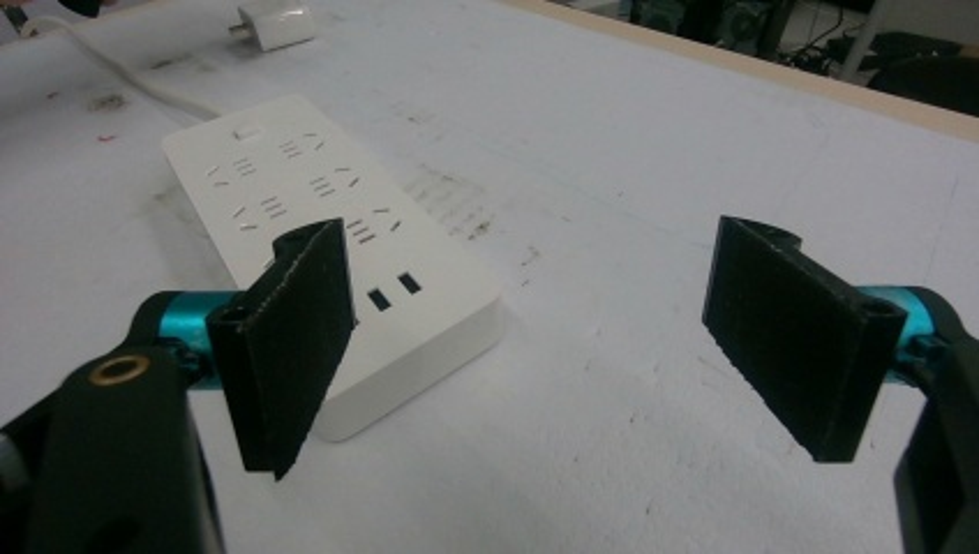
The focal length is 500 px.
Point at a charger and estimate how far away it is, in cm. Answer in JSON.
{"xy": [275, 26], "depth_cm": 42.5}
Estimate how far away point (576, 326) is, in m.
0.223
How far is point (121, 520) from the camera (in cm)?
4.7
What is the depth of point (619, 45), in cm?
42.2
